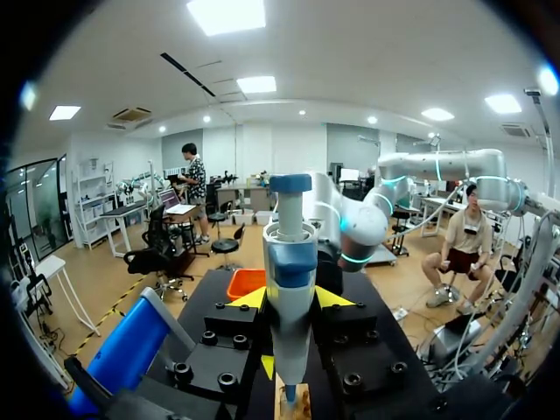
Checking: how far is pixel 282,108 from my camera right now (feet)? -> 11.9
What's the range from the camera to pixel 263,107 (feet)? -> 11.3
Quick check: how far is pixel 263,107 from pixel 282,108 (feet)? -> 1.4
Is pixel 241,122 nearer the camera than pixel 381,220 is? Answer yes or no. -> No.
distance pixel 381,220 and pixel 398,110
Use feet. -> 14.3
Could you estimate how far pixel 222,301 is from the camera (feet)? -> 1.9
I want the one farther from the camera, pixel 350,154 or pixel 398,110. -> pixel 350,154
